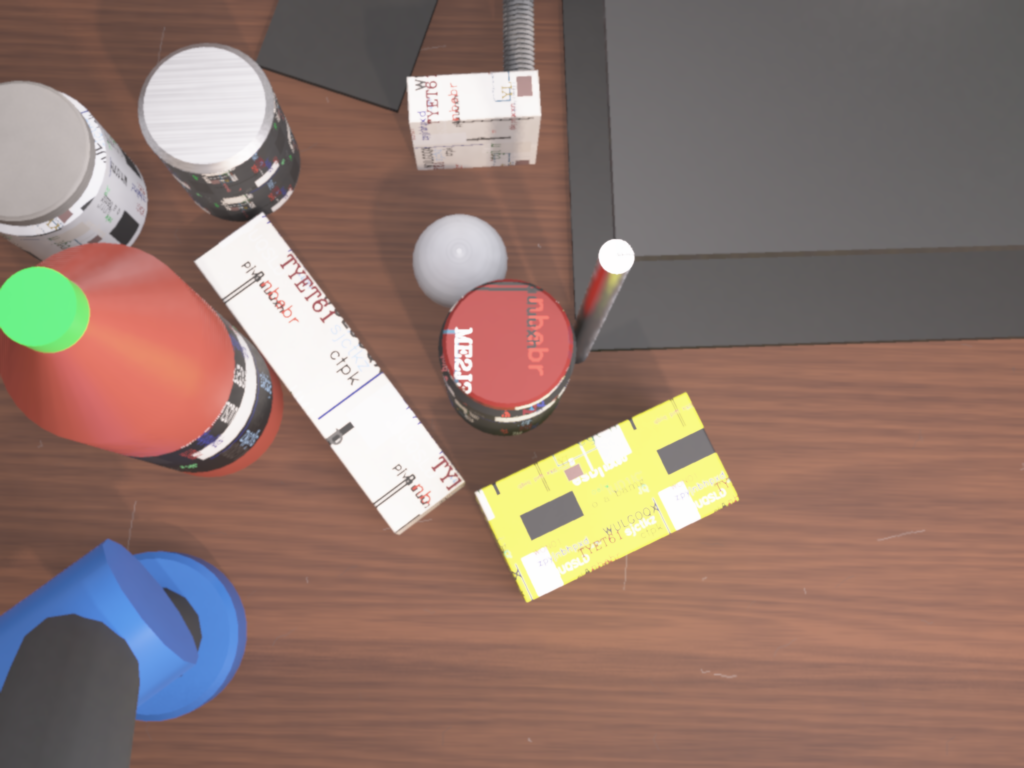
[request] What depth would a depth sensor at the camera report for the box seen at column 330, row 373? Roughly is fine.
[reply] 763 mm
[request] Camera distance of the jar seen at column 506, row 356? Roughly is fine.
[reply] 670 mm
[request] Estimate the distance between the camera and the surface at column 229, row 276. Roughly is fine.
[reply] 769 mm
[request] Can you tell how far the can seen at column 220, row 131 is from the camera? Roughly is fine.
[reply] 705 mm
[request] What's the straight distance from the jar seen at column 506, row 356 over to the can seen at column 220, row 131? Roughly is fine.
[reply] 201 mm
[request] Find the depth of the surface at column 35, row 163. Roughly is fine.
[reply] 697 mm
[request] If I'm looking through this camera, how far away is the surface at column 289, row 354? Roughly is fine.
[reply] 764 mm
